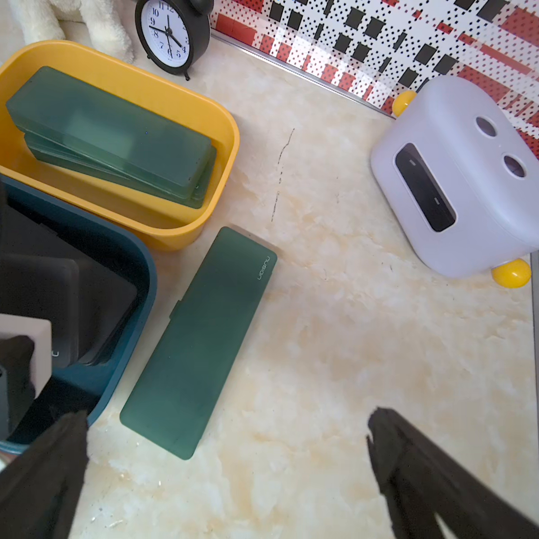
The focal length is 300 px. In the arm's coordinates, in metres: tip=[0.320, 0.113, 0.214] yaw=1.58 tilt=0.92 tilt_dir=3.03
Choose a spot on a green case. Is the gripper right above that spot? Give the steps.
Green case: at (167, 410)
Going straight down, the gripper lands at: (192, 426)
Gap right in the picture ≈ -0.022 m
Gap up in the picture ≈ 0.011 m
Picture right, in the arm's axes = (cos(yaw), sin(yaw)) = (cos(1.58), sin(1.58)) = (-0.009, 1.000)
Picture up, in the arm's axes = (-sin(yaw), cos(yaw)) = (-1.000, -0.009)
Move = gap right × picture right + gap up × picture up = -0.022 × (-0.009, 1.000) + 0.011 × (-1.000, -0.009) = (-0.011, -0.022) m
Target = tip + move = (0.320, 0.113) + (-0.011, -0.022) = (0.309, 0.091) m
Distance to move = √((-0.011)² + (-0.022)²) = 0.025 m
Lined up (within 0.02 m)? 0.025 ≥ 0.02, so no
